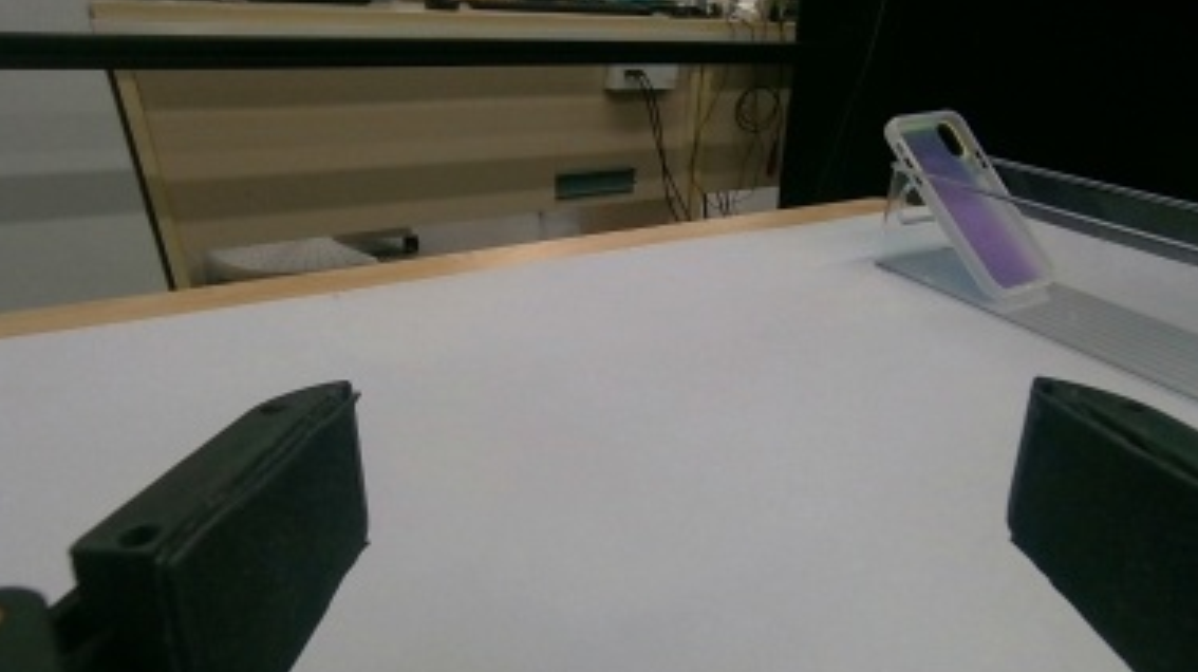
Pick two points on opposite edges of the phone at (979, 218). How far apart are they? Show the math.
Real size: about 14.8 cm
Edge pixels: (915, 115), (1026, 292)
Size in the image = sqrt((1026 - 915)^2 + (292 - 115)^2) = 209 px
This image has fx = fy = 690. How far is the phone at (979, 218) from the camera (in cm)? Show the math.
Depth = focal length * real size / size in the image = 690 * 14.8 / 209 = 48.9 cm
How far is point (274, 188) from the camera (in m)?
1.300
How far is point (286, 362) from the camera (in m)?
0.338
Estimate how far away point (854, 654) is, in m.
0.201
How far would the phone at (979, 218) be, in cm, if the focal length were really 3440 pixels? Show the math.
Depth = focal length * real size / size in the image = 3440 * 14.8 / 209 = 243.6 cm
